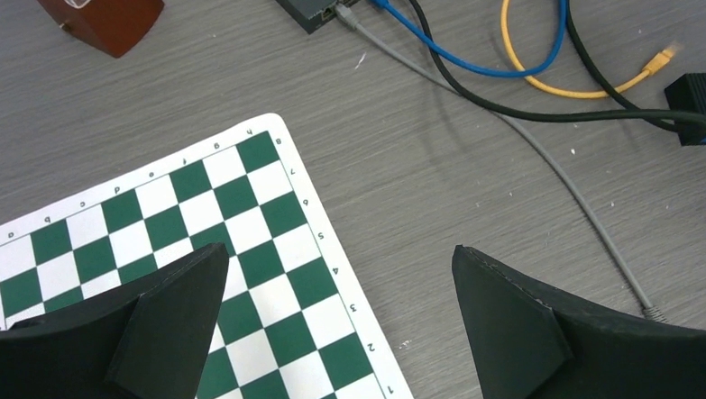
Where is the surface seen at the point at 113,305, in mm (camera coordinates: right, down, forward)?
(-52, 23, 83)

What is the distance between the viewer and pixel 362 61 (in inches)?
17.09

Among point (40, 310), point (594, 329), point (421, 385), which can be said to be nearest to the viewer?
point (594, 329)

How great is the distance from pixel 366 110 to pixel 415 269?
17.4 cm

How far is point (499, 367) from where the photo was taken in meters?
0.106

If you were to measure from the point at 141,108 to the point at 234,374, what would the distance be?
0.983 feet

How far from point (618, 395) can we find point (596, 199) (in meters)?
0.368

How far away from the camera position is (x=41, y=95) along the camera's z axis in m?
0.435

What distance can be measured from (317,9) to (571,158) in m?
0.310

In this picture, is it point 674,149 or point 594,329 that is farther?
point 674,149

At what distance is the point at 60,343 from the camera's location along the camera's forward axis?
0.061 metres

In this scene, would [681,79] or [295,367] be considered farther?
[681,79]

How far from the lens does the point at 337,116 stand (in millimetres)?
413

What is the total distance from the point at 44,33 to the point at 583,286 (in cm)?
65.6

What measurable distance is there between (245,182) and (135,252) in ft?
0.410

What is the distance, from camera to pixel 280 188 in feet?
1.272

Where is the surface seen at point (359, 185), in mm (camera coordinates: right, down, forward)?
(6, -13, 387)

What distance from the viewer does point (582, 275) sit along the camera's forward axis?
0.352 metres

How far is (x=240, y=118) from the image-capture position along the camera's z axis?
1.367 ft

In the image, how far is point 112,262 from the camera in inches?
14.52

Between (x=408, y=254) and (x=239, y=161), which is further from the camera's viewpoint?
(x=239, y=161)

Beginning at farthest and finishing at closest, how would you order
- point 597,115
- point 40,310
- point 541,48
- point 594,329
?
point 541,48, point 40,310, point 597,115, point 594,329

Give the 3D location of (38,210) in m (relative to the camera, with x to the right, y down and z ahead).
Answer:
(-0.322, 0.011, 0.389)
